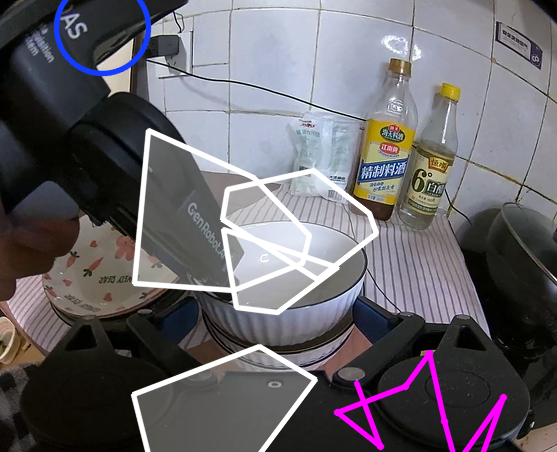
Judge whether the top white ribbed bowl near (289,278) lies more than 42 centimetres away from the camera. Nope.
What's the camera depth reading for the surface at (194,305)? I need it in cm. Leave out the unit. 12.3
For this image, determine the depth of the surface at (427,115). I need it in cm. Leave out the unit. 33.9
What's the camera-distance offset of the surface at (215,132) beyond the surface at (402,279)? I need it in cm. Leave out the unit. 16.5
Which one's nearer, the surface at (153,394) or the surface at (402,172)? surface at (153,394)
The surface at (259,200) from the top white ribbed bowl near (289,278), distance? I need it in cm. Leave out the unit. 26.5
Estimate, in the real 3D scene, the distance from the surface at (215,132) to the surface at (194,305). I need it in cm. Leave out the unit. 43.1
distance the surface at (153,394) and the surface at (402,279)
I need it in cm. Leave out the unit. 32.1
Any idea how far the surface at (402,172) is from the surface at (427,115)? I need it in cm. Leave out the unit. 11.9
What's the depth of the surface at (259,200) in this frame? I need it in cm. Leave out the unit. 43.0
